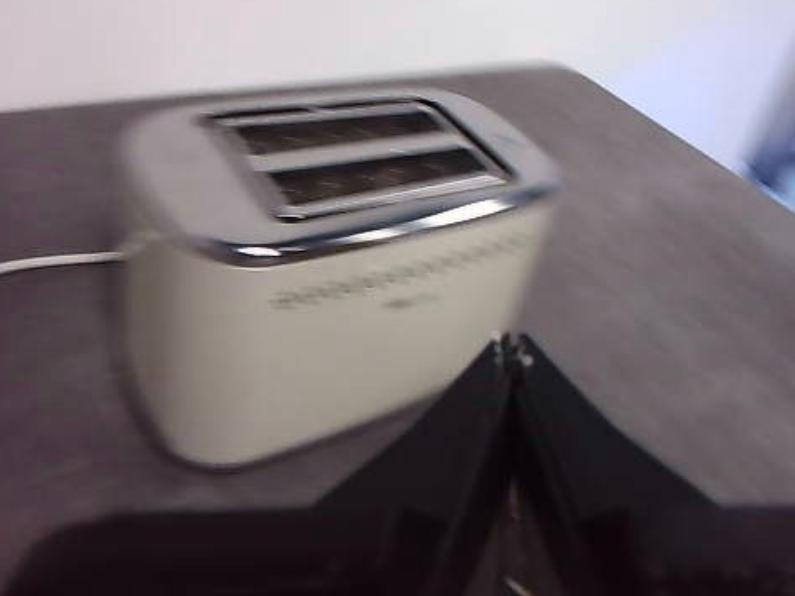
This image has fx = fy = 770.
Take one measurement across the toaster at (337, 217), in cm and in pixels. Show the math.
Physical span ≈ 21.8 cm
Edges: (329, 94), (351, 425)
Span in pixels = √((351 - 329)² + (425 - 94)²) = 332 px
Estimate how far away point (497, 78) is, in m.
1.095
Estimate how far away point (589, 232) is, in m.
0.807
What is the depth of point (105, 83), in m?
0.794
